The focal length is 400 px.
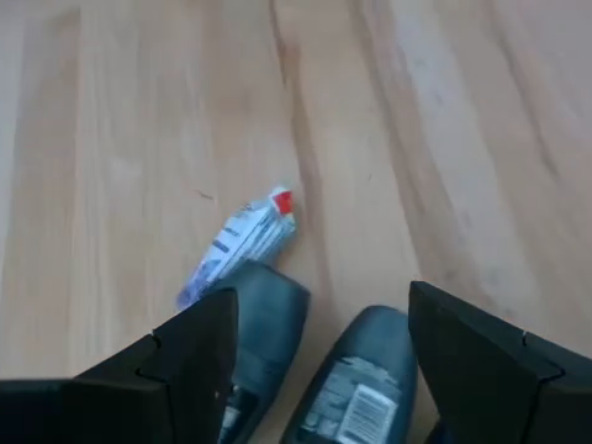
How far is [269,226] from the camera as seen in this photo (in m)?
0.185

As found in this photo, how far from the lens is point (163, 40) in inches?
10.36

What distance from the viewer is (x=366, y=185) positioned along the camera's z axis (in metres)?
0.204

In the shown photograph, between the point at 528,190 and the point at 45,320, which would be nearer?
the point at 528,190

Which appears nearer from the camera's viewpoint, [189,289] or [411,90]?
[189,289]

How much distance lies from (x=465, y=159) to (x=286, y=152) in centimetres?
9.1

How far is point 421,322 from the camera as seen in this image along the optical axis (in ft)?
0.321

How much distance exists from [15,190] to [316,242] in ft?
0.649

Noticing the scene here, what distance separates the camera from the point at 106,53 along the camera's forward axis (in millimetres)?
270

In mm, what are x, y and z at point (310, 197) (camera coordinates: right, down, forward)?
(7, -12, 208)

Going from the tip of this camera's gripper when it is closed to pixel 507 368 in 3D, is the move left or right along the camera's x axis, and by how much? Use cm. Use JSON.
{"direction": "right", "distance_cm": 2.8}

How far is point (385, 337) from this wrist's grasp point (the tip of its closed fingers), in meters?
0.061

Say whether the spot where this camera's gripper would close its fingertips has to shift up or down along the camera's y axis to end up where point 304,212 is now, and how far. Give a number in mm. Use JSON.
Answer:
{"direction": "up", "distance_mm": 25}

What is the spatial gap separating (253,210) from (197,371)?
122mm

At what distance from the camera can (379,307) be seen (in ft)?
0.545

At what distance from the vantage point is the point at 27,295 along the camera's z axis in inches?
8.74

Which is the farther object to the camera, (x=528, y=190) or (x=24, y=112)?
(x=24, y=112)

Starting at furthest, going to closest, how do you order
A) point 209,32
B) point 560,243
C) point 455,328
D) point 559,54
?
point 209,32 → point 559,54 → point 560,243 → point 455,328

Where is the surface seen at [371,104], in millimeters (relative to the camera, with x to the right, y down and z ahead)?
(41, -64, 218)

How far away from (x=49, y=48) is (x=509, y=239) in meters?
0.322

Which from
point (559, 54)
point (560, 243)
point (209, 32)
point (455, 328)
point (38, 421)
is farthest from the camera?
point (209, 32)

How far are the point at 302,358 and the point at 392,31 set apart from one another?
0.186m

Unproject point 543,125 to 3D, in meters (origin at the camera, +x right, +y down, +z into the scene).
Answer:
(0.120, -0.047, 0.196)

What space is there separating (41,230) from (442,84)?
0.245 meters

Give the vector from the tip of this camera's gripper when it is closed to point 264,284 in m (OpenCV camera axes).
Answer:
(-0.019, 0.005, 0.053)

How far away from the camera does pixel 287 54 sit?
0.239m

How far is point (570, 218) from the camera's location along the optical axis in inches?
7.12
